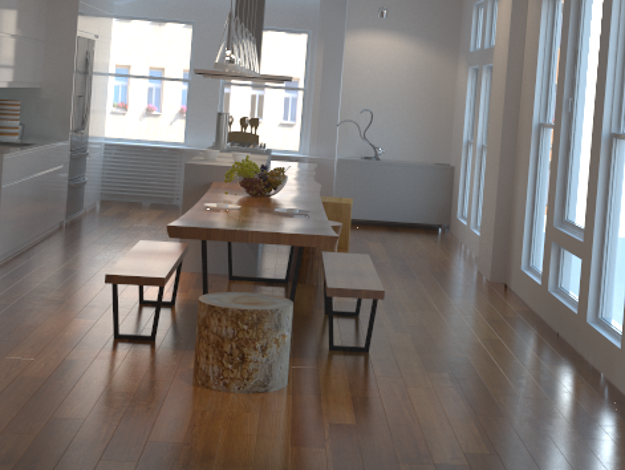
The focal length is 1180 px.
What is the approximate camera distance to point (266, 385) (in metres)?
5.74

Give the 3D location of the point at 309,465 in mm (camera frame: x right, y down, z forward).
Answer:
(-5, 891, 4693)

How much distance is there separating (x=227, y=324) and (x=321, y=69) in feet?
27.6

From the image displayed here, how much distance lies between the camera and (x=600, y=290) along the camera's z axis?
22.7 ft

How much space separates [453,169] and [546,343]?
589 centimetres

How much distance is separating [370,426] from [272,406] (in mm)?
501

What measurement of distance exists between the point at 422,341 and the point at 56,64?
5579 mm

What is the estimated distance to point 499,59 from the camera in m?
9.79

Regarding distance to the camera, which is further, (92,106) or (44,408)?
(92,106)

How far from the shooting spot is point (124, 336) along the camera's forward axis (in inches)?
264

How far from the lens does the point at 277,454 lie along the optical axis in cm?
481

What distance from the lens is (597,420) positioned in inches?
220

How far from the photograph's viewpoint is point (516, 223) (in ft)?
30.4

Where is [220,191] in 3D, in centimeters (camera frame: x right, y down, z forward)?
(-63, -30, 827)

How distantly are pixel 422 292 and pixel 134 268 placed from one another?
2837mm

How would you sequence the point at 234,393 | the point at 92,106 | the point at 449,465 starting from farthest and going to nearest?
the point at 92,106 > the point at 234,393 > the point at 449,465

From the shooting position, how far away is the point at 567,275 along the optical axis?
25.7 ft

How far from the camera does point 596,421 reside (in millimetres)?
5554

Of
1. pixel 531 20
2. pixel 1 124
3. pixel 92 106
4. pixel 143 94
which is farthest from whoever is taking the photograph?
pixel 143 94

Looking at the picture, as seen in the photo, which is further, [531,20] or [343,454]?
[531,20]

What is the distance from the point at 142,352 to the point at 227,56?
170cm

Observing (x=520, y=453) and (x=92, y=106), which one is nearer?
(x=520, y=453)

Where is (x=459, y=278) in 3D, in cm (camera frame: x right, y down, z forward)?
(122, 36, 974)
